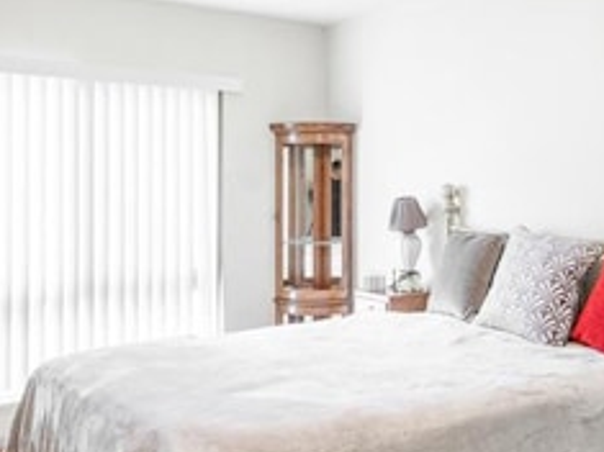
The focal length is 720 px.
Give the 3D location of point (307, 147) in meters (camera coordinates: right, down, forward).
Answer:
(0.08, -0.54, 4.99)

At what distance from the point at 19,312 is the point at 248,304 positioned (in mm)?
1362

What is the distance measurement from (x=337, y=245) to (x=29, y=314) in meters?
1.85

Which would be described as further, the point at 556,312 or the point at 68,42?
the point at 68,42

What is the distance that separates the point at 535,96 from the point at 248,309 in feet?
8.26

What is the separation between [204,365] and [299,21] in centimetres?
313

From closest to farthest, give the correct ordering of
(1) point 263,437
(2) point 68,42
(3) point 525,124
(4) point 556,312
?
(1) point 263,437 → (4) point 556,312 → (3) point 525,124 → (2) point 68,42

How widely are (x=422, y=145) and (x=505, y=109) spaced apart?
735 mm

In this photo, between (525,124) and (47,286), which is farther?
(47,286)

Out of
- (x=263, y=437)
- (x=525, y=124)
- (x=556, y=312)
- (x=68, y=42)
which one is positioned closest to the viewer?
(x=263, y=437)

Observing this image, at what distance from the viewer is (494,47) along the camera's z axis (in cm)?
382

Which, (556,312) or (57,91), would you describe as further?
(57,91)

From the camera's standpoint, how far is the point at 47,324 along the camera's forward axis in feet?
15.0

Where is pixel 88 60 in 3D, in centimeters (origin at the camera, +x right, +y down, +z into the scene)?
(-118, -98, 452)

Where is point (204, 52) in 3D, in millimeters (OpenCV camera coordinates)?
(-579, -1136, 4869)

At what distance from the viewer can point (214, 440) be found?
78.4 inches

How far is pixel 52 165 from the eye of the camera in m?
4.52

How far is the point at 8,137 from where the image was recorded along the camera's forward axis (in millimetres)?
4409

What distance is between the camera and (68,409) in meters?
2.60

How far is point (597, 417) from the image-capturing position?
240cm

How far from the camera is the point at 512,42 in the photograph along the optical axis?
3.70m

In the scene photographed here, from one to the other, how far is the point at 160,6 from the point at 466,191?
2.25 metres

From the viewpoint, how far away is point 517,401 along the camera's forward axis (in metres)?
2.27
